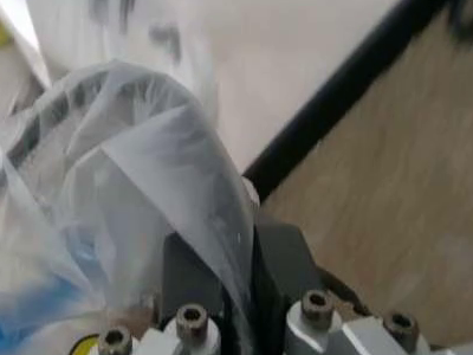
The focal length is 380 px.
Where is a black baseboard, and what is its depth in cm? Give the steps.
Position in the image: (356, 65)
Opposite edges: (364, 40), (389, 64)
Apparent size = sqrt((389 - 364)**2 + (64 - 40)**2) = 35 px
Actual size ~ 4.2 cm
Distance = focal length * actual size / apparent size = 380 * 4.2 / 35 = 45.6 cm
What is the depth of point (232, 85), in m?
0.445
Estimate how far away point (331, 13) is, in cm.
42.9
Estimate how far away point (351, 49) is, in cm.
45.6
